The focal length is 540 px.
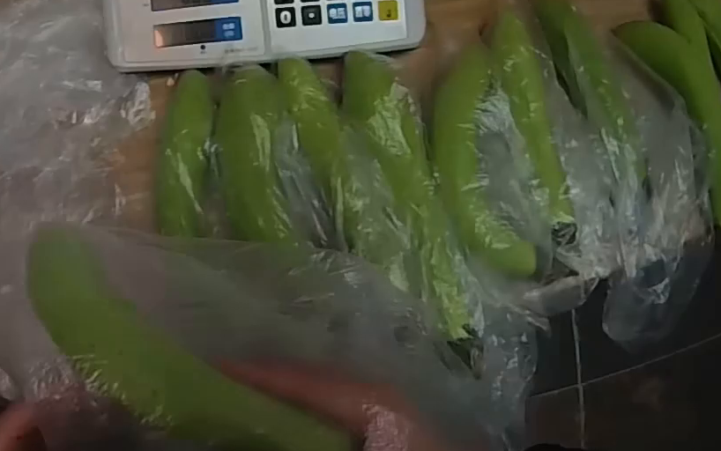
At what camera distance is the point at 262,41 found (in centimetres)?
43.0

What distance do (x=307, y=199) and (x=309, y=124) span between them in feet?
0.191

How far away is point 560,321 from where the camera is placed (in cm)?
109.0

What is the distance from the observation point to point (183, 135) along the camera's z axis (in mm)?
402

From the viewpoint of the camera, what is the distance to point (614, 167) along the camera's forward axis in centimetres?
42.4

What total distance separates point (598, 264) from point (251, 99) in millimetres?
333

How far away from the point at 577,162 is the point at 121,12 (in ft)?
1.347

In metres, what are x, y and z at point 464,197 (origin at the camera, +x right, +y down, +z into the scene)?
(0.078, -0.019, 0.402)

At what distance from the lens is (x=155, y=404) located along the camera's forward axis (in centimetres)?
20.8

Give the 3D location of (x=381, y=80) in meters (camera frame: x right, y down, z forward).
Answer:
(0.018, -0.114, 0.420)

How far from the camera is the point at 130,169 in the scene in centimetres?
43.9

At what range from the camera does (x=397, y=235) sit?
15.59 inches

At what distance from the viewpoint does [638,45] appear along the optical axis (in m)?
0.464

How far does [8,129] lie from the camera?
0.434 meters

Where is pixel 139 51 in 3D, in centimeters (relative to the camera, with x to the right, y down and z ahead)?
(-19.0, -14.9, 42.5)
